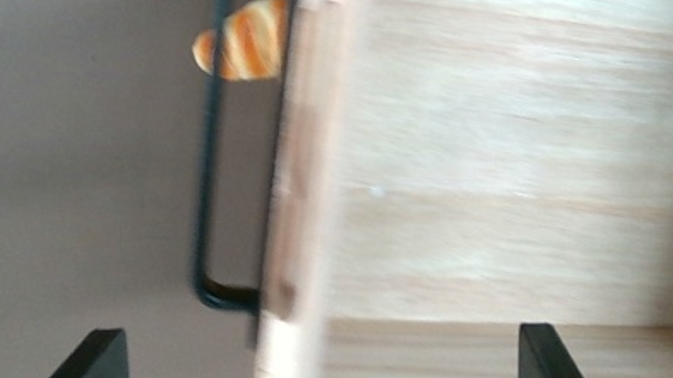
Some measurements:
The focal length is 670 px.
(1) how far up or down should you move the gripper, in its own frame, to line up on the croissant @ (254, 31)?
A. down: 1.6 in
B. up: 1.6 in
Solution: B
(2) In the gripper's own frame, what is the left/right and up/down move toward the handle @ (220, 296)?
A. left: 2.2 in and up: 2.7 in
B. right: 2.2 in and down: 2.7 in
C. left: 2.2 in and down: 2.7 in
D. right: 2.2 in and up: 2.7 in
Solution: C
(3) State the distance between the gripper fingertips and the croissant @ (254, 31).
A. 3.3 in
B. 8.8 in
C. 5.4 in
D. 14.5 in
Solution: D
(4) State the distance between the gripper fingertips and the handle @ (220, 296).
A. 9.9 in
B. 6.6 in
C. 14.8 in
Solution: B
